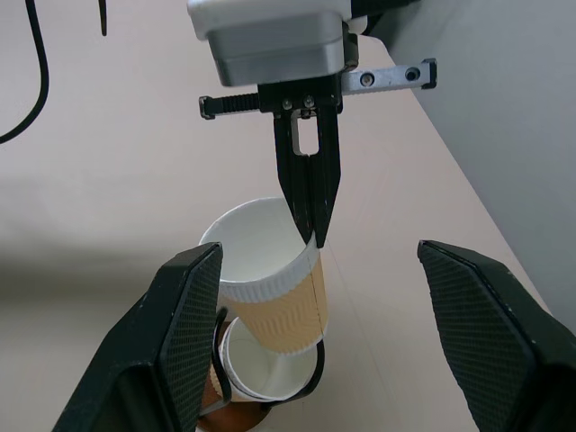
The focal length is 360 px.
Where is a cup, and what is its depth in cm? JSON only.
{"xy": [271, 276], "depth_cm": 18.3}
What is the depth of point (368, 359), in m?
0.386
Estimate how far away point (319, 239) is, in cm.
18.8
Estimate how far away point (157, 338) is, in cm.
6.1
